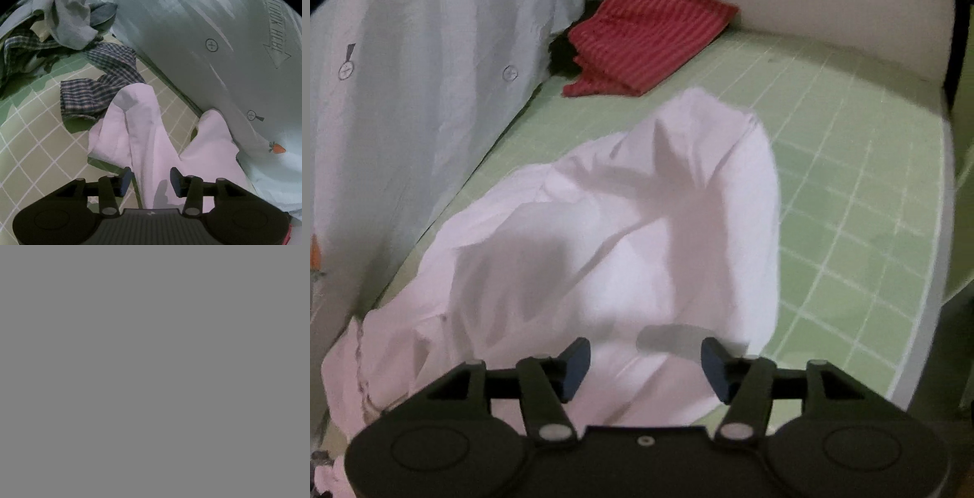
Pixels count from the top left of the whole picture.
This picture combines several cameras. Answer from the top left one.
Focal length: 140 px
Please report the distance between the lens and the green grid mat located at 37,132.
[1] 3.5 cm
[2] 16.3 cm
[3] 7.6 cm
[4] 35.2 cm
2
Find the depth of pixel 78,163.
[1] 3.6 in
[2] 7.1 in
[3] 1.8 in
2
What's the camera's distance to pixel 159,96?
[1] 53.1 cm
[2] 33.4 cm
2
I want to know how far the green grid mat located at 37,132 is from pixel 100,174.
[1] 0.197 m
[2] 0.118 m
2
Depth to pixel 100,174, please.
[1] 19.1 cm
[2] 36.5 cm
1
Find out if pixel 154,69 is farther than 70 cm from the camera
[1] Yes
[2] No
2
